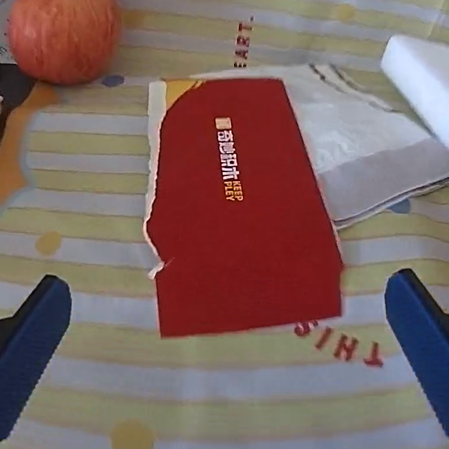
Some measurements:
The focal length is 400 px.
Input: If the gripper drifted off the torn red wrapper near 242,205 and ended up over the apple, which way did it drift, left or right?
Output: Left
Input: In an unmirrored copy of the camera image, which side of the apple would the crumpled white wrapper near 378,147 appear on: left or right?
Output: Right
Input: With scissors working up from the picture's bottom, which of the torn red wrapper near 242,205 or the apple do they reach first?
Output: The torn red wrapper
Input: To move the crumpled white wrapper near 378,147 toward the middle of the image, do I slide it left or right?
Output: Left
